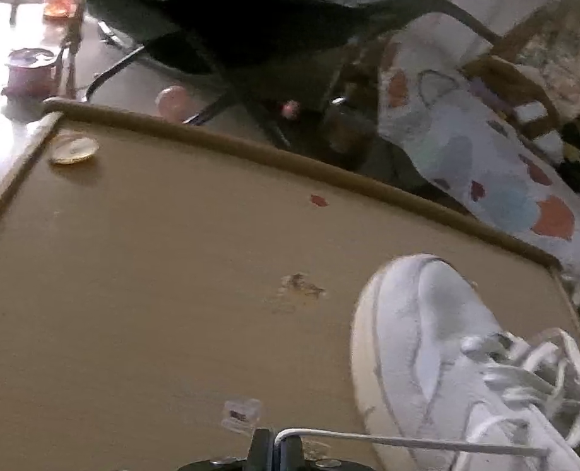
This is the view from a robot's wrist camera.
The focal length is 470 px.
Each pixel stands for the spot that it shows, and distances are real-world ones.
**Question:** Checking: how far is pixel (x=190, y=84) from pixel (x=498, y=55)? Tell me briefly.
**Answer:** The distance is about 3.3 feet.

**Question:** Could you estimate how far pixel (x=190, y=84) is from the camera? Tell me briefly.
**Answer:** About 4.7 feet.

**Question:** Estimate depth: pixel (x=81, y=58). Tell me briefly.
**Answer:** Approximately 4.6 feet.

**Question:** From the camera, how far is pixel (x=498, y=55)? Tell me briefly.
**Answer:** It's 4.6 feet away.

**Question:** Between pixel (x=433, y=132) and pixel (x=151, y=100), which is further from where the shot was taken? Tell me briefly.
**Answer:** Pixel (x=151, y=100) is farther.

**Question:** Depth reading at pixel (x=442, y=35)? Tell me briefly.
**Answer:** About 6.2 feet.

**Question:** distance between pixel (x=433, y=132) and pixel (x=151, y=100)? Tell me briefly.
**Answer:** 2.5 feet or so.

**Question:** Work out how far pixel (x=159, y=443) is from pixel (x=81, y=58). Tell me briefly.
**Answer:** Around 5.1 feet, point to point.

